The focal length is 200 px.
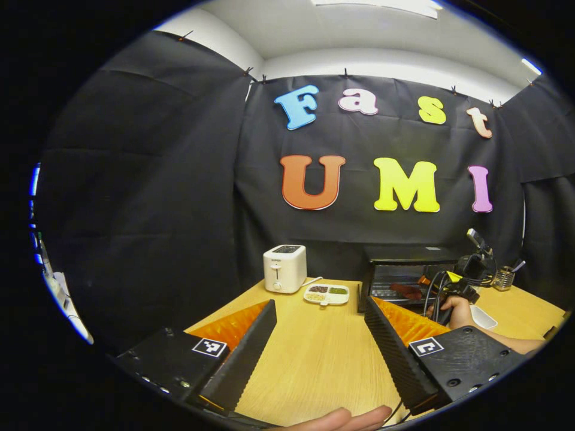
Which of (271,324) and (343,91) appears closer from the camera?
(271,324)

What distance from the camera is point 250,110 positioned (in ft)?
3.04

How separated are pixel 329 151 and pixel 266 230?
54.1 centimetres

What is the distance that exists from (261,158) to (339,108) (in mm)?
533

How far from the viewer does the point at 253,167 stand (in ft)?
3.00

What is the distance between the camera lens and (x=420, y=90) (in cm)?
73.5

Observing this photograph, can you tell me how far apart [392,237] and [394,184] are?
28.7 cm

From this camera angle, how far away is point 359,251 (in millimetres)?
803

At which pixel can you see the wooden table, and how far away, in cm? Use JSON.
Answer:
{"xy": [319, 354], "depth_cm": 29.9}

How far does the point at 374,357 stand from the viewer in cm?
25.8

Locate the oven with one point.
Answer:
(406, 269)

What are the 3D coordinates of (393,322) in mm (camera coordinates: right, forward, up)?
(64, 90, -78)

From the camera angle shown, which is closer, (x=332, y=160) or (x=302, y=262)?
(x=302, y=262)

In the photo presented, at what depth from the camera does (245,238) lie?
3.137ft

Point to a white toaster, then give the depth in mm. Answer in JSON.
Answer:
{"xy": [284, 267], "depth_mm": 606}

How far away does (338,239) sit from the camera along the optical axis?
83.6 centimetres

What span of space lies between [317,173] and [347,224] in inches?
12.17

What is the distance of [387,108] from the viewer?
805 mm

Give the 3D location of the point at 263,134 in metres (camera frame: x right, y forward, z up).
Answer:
(-0.142, 0.936, 0.482)

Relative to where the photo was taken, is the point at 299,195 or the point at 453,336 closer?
the point at 453,336
